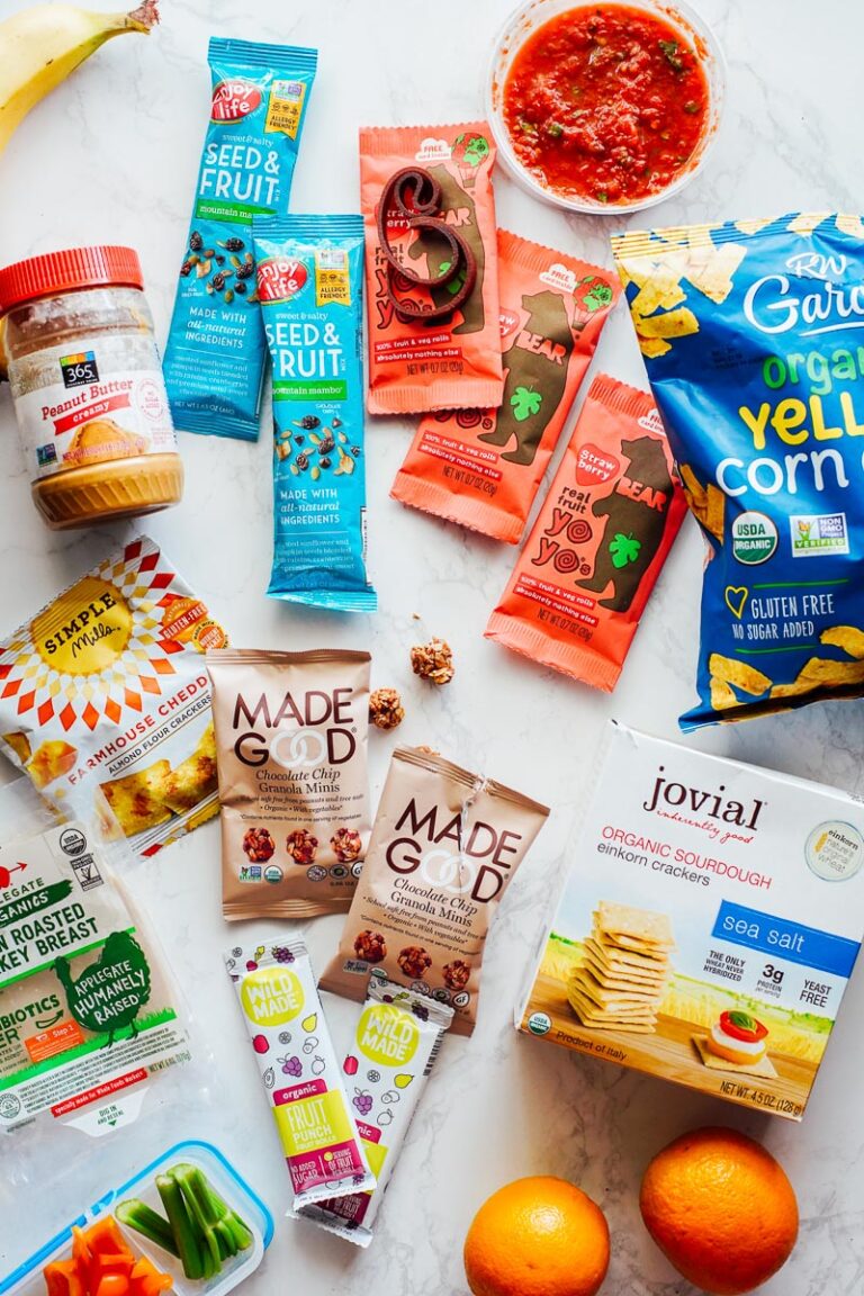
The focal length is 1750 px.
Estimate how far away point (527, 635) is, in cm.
81.5
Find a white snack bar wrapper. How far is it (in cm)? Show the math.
Location: (298, 1072)
Endpoints: (262, 945), (336, 1196)
Size in the image = √((336 − 262)² + (1196 − 945)²) = 262 px
Actual size ≈ 11.9 cm
Distance from the camera = focal length × actual size / size in the image = 1750 × 11.9 / 262 = 79.5 cm
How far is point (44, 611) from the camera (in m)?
0.811
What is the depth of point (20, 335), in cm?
76.2
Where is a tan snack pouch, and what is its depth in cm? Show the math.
Location: (431, 883)
Endpoints: (401, 983), (468, 774)
Size in the image = √((468 − 401)² + (983 − 774)²) = 219 px
Actual size ≈ 10.0 cm
Distance from the camera = focal length × actual size / size in the image = 1750 × 10.0 / 219 = 79.9 cm
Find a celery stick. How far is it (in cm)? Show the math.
Location: (182, 1229)
Endpoints: (162, 1175), (201, 1277)
Size in the image = √((201 − 162)² + (1277 − 1175)²) = 109 px
Actual size ≈ 4.9 cm
Distance from the camera = focal length × actual size / size in the image = 1750 × 4.9 / 109 = 78.7 cm
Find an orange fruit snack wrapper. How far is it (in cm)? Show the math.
Location: (596, 542)
Endpoints: (555, 669), (640, 392)
Size in the image = √((640 − 555)² + (669 − 392)²) = 290 px
Actual size ≈ 13.5 cm
Distance from the camera = focal length × actual size / size in the image = 1750 × 13.5 / 290 = 81.5 cm
